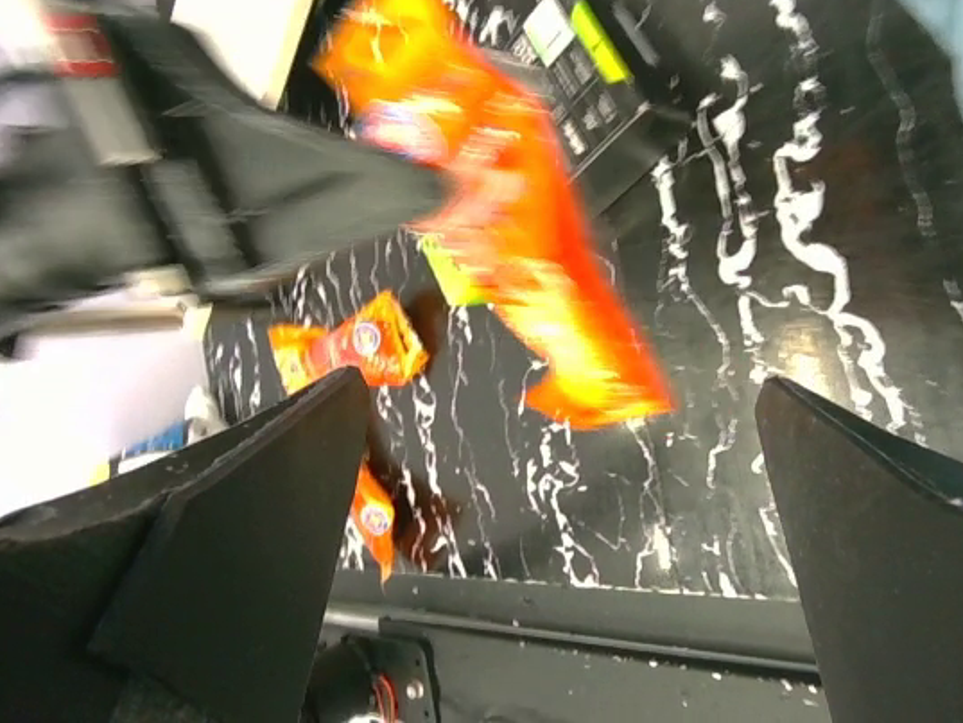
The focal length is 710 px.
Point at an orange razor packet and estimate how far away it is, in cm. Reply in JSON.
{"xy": [431, 103], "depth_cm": 23.5}
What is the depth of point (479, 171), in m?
0.234
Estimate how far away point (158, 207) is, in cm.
22.7
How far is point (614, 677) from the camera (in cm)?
44.5
